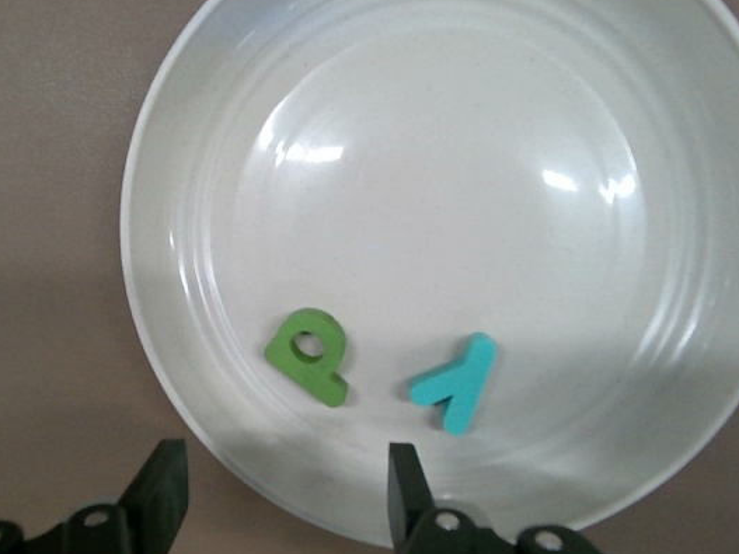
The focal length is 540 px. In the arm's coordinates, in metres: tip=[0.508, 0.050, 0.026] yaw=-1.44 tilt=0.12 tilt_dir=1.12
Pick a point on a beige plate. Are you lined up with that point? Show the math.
Beige plate: at (226, 145)
Where the gripper would land: (299, 446)
Offset right in the picture: about -0.023 m
Offset up in the picture: about 0.102 m
Picture right, in the arm's axes = (cos(yaw), sin(yaw)) = (cos(-1.44), sin(-1.44)) = (0.130, -0.991)
Picture up, in the arm's axes = (-sin(yaw), cos(yaw)) = (0.991, 0.130)
Move = offset right * picture right + offset up * picture up = -0.023 * (0.130, -0.991) + 0.102 * (0.991, 0.130) = (0.098, 0.036) m
Target = tip + move = (0.508, 0.050) + (0.098, 0.036) = (0.606, 0.086) m
Length of the move = sqrt(0.098^2 + 0.036^2) = 0.104 m
Lined up (within 0.02 m)? 0.104 >= 0.02, so no
